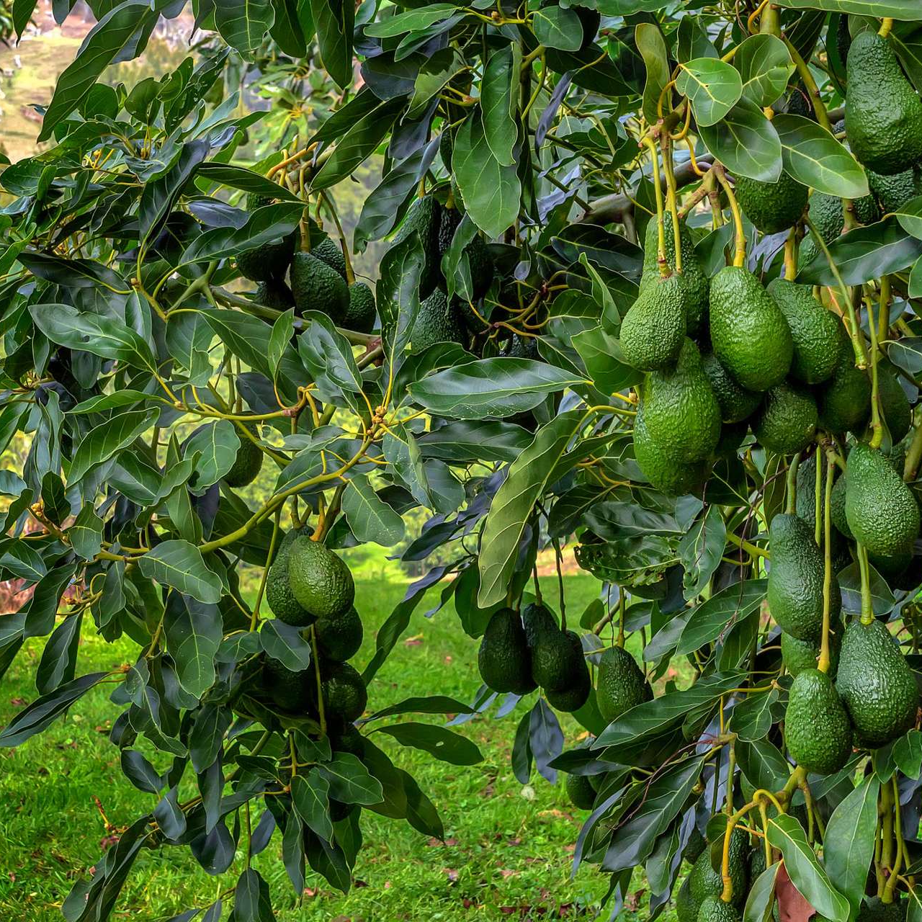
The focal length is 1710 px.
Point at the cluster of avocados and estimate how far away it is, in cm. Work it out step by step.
Position in the image: (333, 629)
Edges: (300, 529), (336, 748)
Size in the image = √((336 − 300)² + (748 − 529)²) = 222 px
Real size ≈ 19.7 cm
Depth = focal length × real size / size in the image = 1710 × 19.7 / 222 = 151.7 cm
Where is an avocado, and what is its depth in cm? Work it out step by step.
Position in the image: (882, 108)
Edges: (864, 32), (897, 171)
Size in the image = √((897 − 864)² + (171 − 32)²) = 143 px
Real size ≈ 9.6 cm
Depth = focal length × real size / size in the image = 1710 × 9.6 / 143 = 114.8 cm
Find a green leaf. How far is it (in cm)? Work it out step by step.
Position in the image: (518, 506)
Edges: (478, 603), (561, 413)
Size in the image = √((561 − 478)² + (603 − 413)²) = 207 px
Real size ≈ 15.2 cm
Depth = focal length × real size / size in the image = 1710 × 15.2 / 207 = 125.6 cm
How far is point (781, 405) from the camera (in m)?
1.166
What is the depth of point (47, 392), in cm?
148.9
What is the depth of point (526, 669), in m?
1.721
